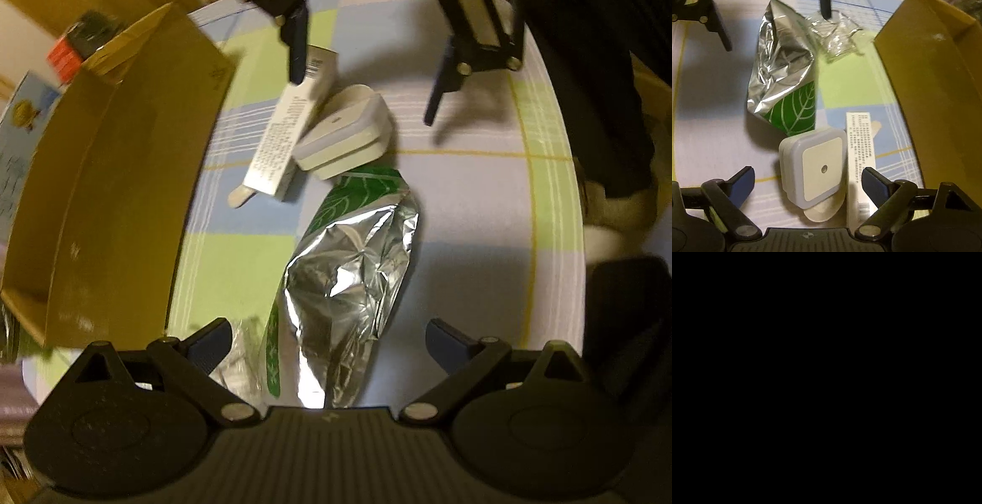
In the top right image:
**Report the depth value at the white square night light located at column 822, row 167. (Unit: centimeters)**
15.2

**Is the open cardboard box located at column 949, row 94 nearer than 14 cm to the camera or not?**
No.

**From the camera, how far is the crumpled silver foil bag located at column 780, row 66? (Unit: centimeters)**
18.0

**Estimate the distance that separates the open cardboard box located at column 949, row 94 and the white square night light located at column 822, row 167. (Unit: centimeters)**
17.6

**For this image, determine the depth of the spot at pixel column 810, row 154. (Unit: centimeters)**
14.1

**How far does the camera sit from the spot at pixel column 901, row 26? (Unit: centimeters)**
27.4

